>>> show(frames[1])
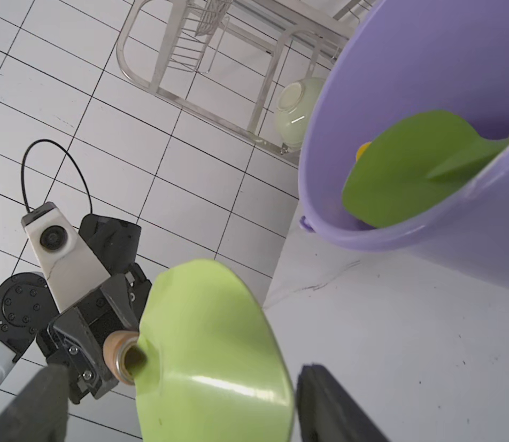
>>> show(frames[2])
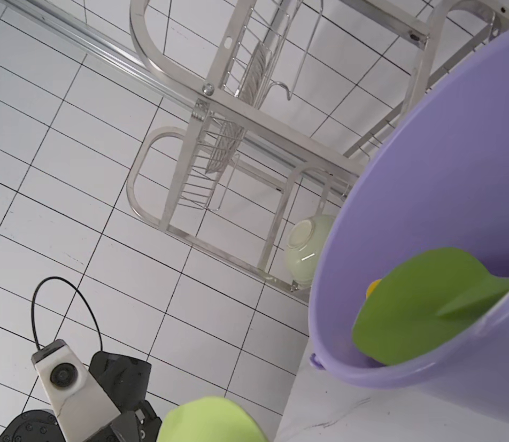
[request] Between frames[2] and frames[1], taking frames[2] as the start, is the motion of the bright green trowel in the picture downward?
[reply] no
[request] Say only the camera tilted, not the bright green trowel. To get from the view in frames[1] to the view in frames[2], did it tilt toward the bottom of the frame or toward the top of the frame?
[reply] toward the top of the frame
